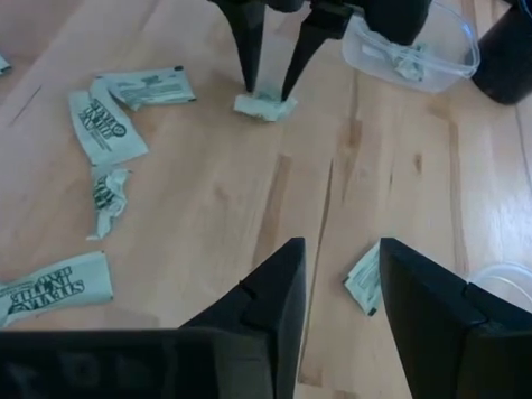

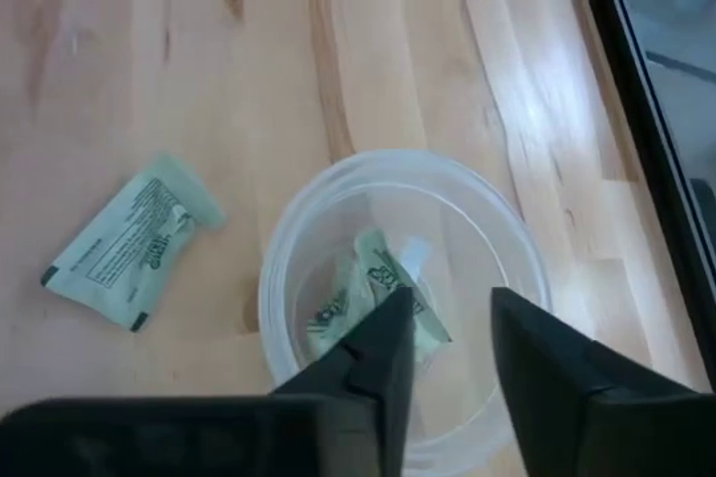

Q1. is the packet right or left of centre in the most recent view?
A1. Left

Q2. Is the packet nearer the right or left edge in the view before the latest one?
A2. Left

